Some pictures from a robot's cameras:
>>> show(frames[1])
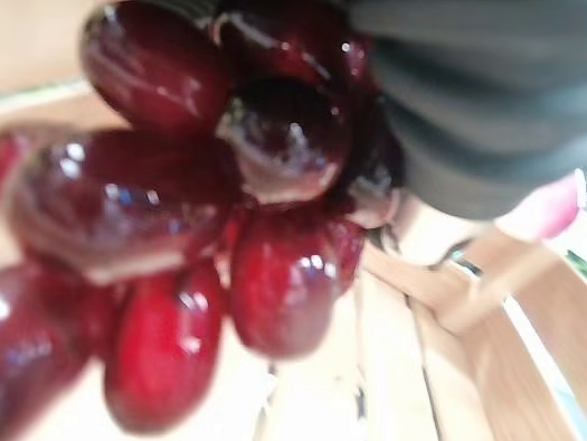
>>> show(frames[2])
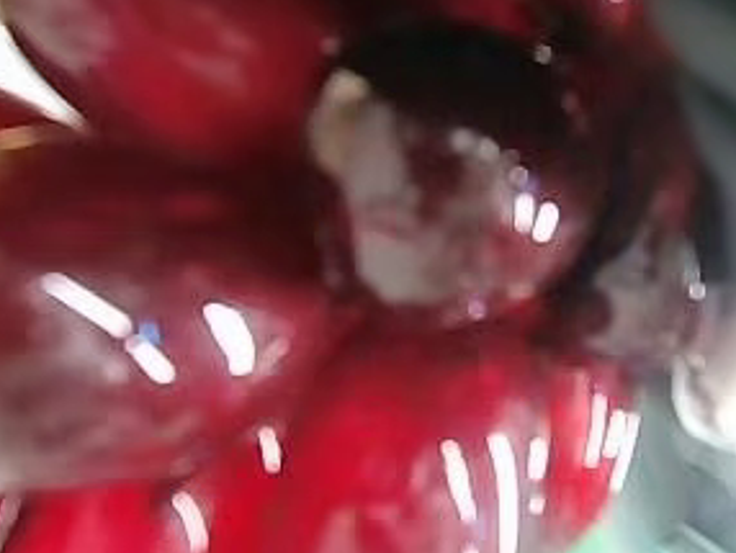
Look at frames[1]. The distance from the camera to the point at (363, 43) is 7 cm.
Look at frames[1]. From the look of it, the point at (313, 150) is 7 cm from the camera.
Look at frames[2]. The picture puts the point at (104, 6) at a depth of 7 cm.
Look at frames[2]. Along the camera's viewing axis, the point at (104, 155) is 7 cm out.
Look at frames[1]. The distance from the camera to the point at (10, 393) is 6 cm.
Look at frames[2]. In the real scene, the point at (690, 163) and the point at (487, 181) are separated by 2 cm, point to point.
